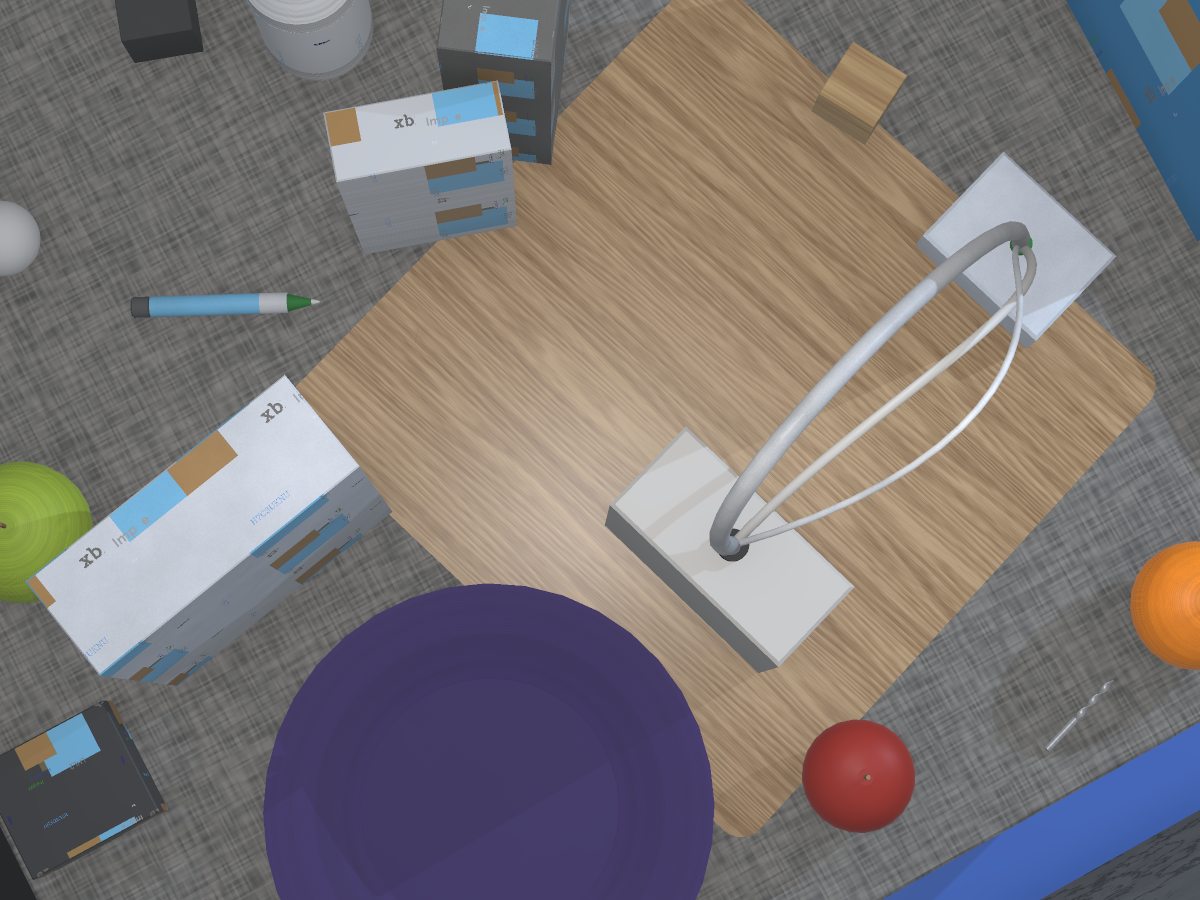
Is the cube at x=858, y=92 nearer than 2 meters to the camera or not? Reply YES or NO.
YES.
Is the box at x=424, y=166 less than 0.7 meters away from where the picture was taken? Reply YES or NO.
NO.
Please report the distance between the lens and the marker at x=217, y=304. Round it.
1.3 meters.
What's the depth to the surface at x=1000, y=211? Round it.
1.3 meters.
